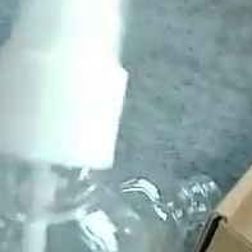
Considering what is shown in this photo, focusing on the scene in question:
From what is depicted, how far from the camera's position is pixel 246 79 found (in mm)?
296

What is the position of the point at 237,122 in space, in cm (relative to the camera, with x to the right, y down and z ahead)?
(5.2, -0.2, 27.8)

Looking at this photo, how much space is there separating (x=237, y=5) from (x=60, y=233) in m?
0.25

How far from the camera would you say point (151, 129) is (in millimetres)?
270

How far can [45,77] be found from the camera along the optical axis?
9.0cm

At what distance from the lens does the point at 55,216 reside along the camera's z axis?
104 mm

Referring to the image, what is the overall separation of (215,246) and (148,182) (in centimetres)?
5.3

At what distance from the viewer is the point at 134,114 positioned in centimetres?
27.4

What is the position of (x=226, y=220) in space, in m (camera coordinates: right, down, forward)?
(0.034, 0.032, 0.197)

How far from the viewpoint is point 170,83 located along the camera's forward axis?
0.29m

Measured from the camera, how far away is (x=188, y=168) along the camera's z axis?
258mm

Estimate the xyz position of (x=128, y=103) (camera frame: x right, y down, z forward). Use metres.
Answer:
(0.001, -0.011, 0.279)

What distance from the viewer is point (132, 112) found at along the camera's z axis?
27.5cm

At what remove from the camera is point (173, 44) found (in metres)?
0.31

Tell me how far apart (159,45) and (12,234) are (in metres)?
0.21
